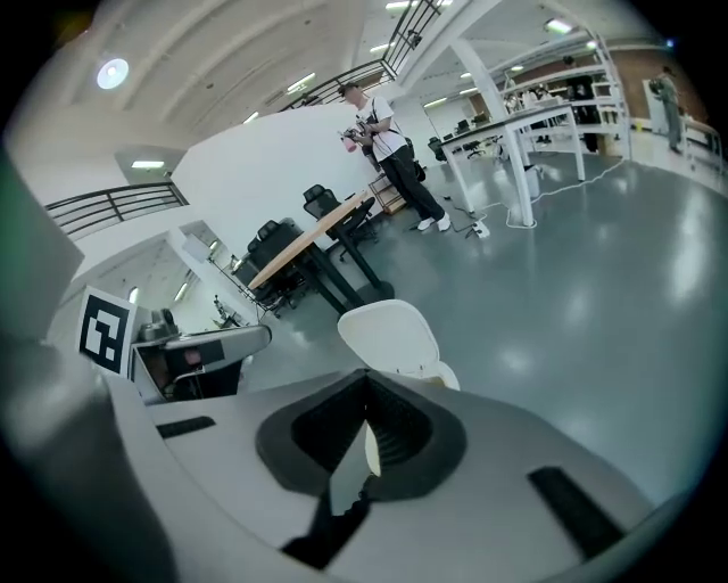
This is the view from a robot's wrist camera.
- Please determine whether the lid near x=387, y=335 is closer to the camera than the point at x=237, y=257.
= yep
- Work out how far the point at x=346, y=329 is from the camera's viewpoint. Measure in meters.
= 0.355
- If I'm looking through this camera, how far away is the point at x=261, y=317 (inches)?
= 111.5
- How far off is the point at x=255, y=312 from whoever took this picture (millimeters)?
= 2827
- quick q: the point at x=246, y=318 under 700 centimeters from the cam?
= yep
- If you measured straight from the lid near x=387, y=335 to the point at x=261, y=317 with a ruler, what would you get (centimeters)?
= 319.0
